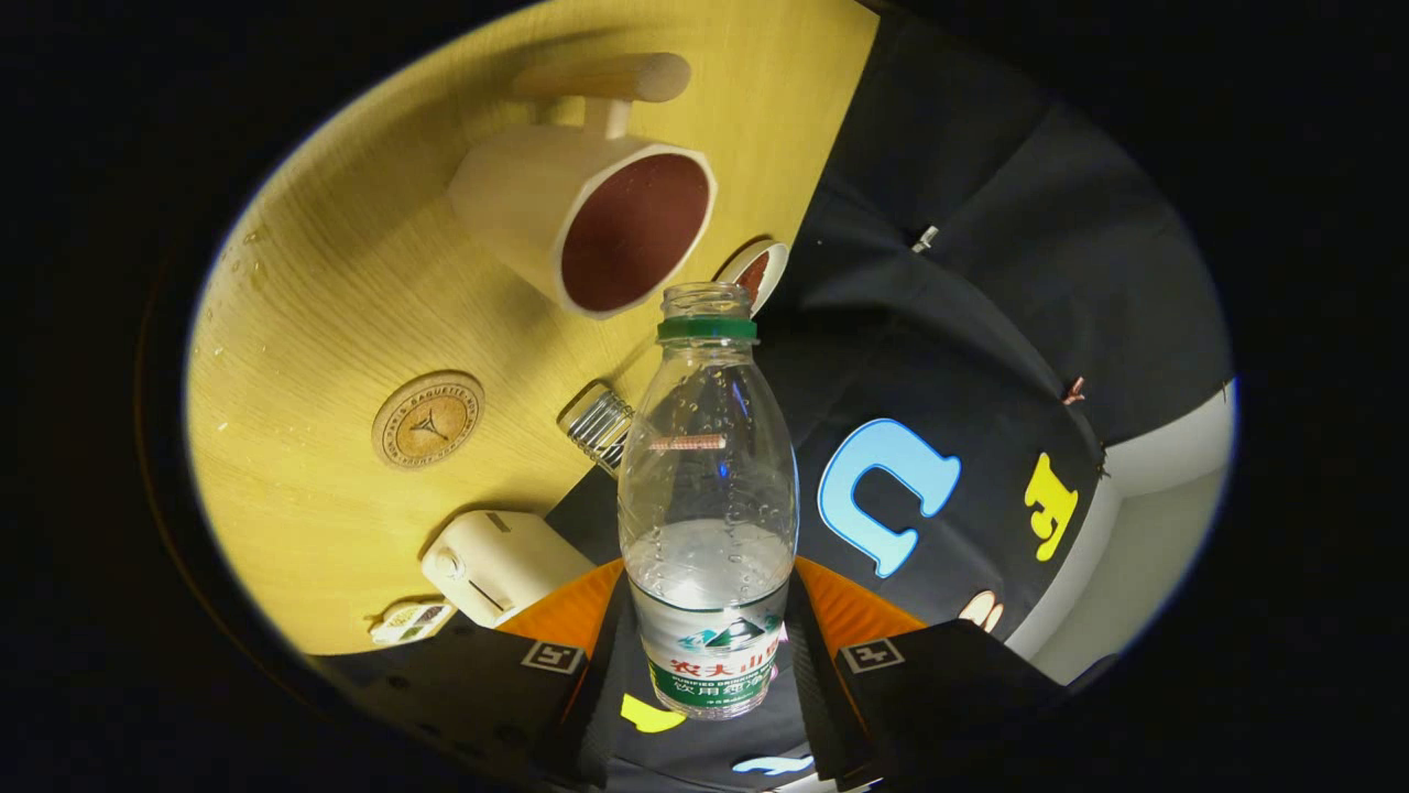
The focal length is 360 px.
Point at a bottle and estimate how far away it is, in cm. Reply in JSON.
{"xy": [709, 485], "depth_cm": 9.6}
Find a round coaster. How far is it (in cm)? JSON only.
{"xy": [428, 419], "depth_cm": 19.9}
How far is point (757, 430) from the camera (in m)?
0.101
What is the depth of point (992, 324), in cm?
79.2
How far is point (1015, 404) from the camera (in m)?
0.764
